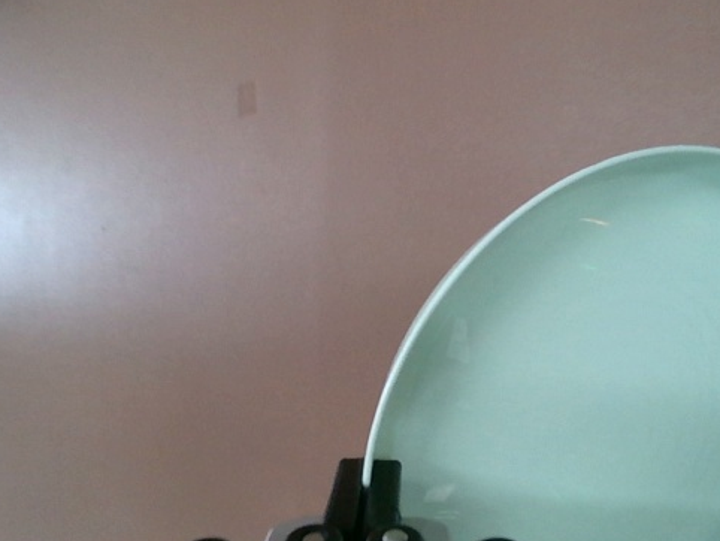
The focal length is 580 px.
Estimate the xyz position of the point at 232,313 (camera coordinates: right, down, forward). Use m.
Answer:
(-0.111, 0.037, 0.518)

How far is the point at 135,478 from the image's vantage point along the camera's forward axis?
0.609m

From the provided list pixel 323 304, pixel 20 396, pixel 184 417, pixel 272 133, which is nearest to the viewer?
pixel 323 304

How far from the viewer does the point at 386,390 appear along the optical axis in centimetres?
14.1

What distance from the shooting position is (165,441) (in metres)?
0.579

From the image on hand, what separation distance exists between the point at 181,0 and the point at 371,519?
0.557 metres

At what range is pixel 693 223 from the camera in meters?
0.145

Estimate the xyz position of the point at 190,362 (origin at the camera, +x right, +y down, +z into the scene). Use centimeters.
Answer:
(-15.8, 8.6, 55.4)

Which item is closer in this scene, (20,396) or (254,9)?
(254,9)

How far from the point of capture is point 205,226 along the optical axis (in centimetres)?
54.0

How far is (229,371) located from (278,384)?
0.061 m

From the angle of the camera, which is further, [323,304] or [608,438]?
[323,304]

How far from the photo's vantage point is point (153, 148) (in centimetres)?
58.6

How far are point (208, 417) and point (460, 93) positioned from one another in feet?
1.183

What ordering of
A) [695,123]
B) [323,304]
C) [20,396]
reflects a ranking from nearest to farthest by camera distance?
[695,123], [323,304], [20,396]

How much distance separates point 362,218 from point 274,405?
0.177 metres

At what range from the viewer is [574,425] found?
155 millimetres

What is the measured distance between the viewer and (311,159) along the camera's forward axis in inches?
18.17

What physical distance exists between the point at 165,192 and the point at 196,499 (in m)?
0.293

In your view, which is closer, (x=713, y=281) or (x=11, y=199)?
(x=713, y=281)

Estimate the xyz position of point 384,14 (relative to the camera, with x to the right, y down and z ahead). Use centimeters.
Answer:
(1.8, -18.5, 41.9)

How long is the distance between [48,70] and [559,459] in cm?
75.3

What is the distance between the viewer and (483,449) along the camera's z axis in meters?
0.152
